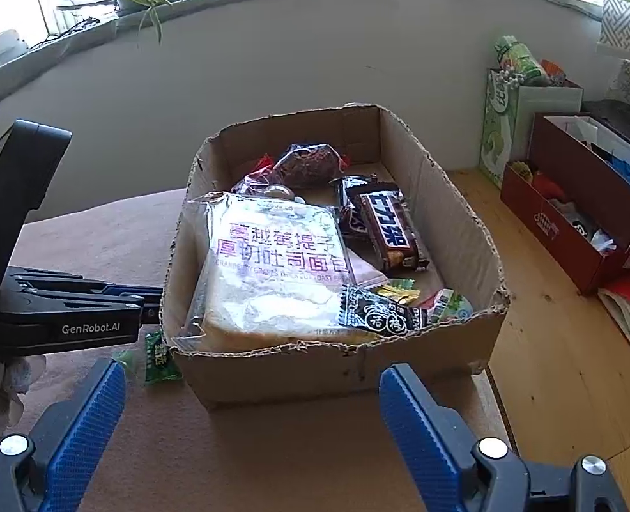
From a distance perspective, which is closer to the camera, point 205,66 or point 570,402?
point 570,402

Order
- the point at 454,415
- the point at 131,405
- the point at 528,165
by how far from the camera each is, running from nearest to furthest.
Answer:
the point at 454,415 → the point at 131,405 → the point at 528,165

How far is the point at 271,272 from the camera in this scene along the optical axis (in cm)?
20.6

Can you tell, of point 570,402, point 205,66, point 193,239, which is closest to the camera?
point 193,239

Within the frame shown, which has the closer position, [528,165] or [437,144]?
[528,165]

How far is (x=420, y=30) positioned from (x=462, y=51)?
0.10 meters

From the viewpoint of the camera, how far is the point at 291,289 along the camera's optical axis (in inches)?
7.93

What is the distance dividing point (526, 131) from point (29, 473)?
2.822ft

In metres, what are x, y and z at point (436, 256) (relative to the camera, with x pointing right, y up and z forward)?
(0.086, 0.000, 0.268)

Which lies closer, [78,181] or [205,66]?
[205,66]

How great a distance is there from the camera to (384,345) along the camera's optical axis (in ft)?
0.52

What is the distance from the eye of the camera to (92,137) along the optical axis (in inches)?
27.44

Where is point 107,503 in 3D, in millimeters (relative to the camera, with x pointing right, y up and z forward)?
(-105, -133, 157)

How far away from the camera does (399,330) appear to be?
0.19m

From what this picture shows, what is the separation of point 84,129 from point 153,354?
667 mm

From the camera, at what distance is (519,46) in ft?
2.09

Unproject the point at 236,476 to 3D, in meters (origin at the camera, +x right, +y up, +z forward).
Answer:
(-0.036, -0.112, 0.175)

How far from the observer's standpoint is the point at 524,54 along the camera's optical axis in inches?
24.82

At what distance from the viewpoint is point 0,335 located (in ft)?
0.39

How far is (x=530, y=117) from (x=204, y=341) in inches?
30.32

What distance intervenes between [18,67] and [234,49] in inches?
17.87

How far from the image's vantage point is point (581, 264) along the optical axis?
0.56 metres

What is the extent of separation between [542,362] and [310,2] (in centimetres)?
69.7
